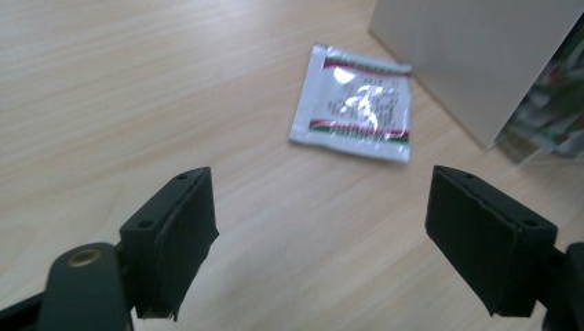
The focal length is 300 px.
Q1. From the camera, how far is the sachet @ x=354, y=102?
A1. 18.7 cm.

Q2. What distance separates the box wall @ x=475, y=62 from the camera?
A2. 16.9 cm.

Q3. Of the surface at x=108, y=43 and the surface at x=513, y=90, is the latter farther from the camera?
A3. No.

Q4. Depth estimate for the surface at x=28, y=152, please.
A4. 16.1 cm.

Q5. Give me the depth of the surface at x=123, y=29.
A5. 20.8 cm.

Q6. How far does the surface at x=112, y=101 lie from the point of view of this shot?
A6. 18.0 cm.

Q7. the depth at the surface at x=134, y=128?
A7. 17.4 cm.

